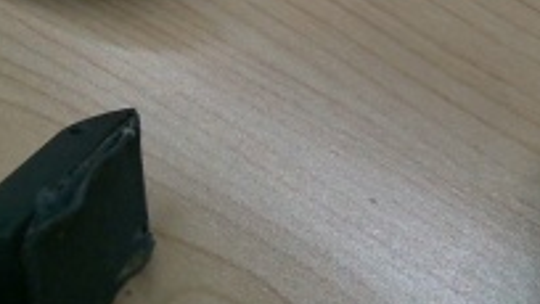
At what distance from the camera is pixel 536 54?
114 millimetres

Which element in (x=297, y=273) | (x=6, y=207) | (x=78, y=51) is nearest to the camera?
(x=6, y=207)

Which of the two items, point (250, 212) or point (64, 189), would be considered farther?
point (250, 212)

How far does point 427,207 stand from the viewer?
10.3 cm

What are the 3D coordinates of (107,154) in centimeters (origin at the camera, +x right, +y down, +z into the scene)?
(-2.1, 0.0, 7.7)

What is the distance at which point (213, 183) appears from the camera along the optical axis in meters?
0.109

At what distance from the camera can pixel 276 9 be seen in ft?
0.408

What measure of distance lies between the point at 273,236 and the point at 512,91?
0.056 m

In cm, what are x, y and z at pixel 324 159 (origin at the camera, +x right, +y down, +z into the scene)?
(1.0, 0.1, 10.9)

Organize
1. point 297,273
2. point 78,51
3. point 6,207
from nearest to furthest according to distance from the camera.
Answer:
point 6,207 < point 297,273 < point 78,51

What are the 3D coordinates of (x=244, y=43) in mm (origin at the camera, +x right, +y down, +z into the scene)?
(-5, -23, 121)

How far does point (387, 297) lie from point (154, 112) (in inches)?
2.23

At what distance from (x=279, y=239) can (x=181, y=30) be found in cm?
5.1

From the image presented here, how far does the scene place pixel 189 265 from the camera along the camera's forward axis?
0.103 m

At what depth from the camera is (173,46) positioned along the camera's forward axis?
0.402 feet

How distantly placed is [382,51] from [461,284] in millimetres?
49

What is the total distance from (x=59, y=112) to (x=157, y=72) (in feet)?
0.067

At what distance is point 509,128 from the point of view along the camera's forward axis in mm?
108

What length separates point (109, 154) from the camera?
0.078m

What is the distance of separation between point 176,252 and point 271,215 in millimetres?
18

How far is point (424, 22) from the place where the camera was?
12.0cm

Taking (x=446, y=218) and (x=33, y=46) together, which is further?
(x=33, y=46)
